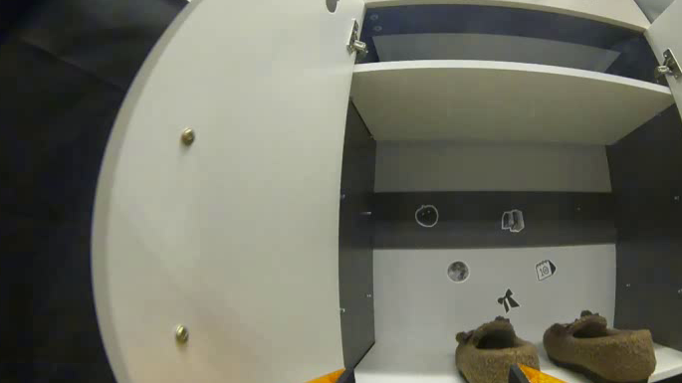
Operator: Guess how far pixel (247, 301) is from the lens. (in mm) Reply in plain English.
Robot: The range from the camera to pixel (247, 301) is 171 millimetres.
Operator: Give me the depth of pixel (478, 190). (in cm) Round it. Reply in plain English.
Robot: From the viewpoint of this photo, pixel (478, 190) is 55 centimetres away.
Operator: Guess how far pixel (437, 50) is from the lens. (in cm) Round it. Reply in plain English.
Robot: The distance from the camera to pixel (437, 50) is 57 centimetres.
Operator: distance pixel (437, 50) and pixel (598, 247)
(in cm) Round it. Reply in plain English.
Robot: From pixel (437, 50) to pixel (598, 247) it is 56 centimetres.
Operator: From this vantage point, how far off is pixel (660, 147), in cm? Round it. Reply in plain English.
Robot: In this image, the depth of pixel (660, 147) is roughly 30 centimetres.
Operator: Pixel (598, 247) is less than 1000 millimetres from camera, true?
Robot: Yes.
